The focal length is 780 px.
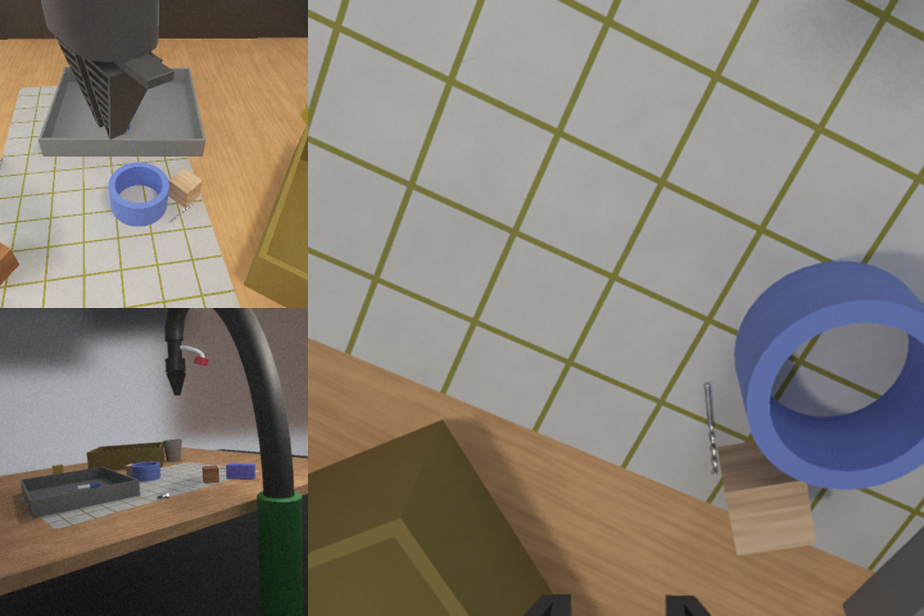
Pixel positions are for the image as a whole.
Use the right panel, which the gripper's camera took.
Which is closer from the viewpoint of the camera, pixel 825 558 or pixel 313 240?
pixel 313 240

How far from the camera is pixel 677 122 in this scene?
34.9 centimetres

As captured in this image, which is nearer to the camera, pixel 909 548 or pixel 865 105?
pixel 865 105

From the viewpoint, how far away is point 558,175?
14.18 inches

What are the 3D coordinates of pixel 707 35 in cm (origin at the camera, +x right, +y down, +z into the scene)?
(3.9, -11.6, 33.4)

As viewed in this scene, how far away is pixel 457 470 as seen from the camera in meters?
0.41

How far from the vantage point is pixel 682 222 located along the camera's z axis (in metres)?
0.37

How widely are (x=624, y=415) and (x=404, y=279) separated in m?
0.13

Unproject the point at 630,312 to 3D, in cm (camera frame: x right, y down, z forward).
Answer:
(0.7, 0.2, 38.7)

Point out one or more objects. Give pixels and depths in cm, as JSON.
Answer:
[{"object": "cube", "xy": [764, 502], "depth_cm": 38.3}]

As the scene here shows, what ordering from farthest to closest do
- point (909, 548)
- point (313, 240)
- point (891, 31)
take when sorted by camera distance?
point (909, 548)
point (313, 240)
point (891, 31)

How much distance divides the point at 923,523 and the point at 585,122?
28.6cm

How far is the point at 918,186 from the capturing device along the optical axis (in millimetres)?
358

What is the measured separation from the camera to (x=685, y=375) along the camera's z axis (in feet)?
1.31

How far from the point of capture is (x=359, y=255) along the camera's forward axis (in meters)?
0.38

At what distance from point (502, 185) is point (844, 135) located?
0.16 meters

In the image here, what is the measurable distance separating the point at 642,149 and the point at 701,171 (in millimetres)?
29

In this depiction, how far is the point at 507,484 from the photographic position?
0.43 m
